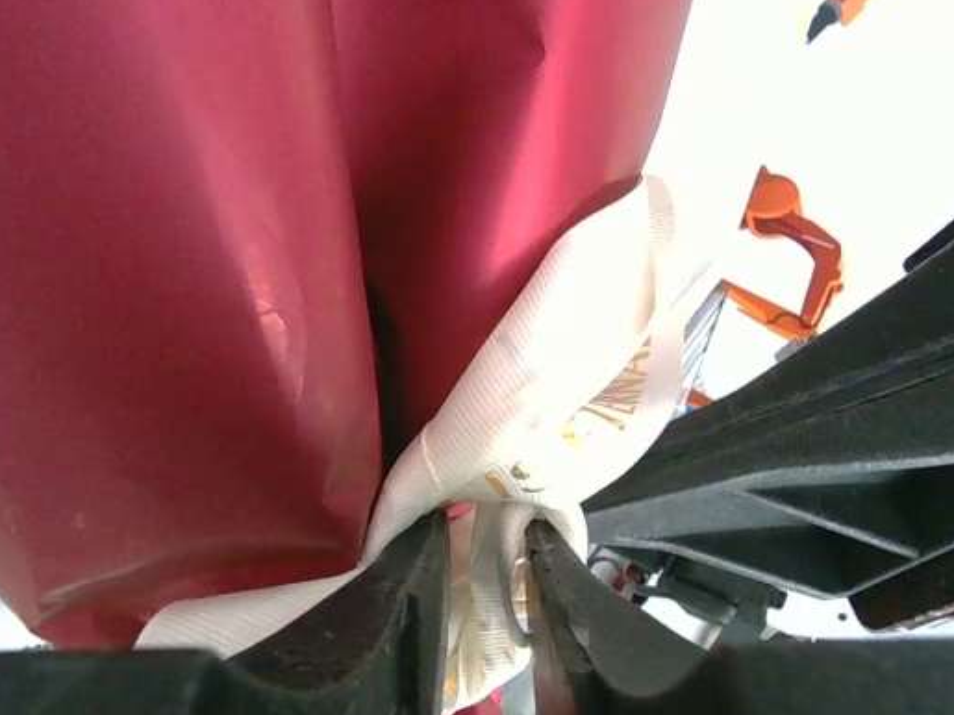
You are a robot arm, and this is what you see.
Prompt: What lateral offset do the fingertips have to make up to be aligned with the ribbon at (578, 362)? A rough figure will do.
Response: right: 15 mm

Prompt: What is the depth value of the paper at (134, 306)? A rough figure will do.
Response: 85 mm

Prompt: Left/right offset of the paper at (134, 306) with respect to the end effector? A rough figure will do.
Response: left: 42 mm

